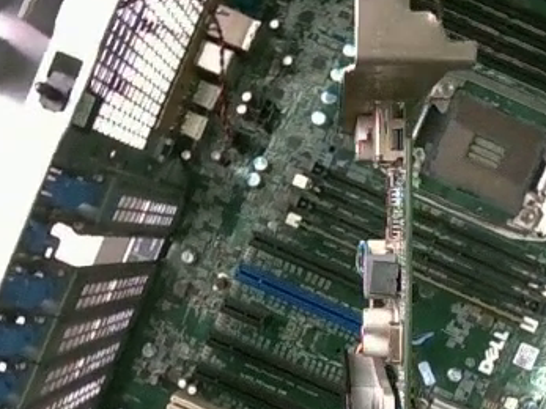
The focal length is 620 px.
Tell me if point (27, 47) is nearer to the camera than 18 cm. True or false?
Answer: false
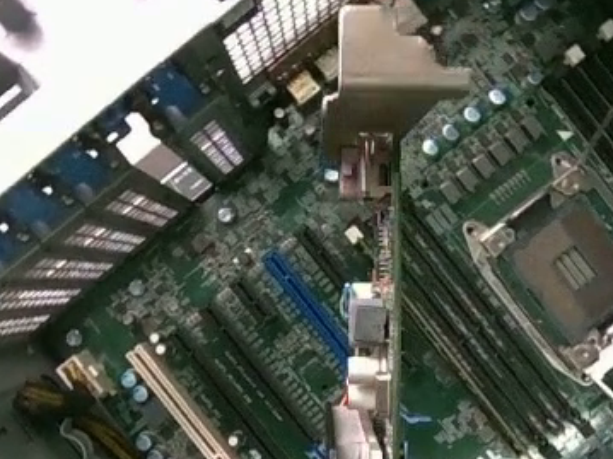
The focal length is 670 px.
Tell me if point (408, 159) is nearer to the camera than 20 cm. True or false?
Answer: false
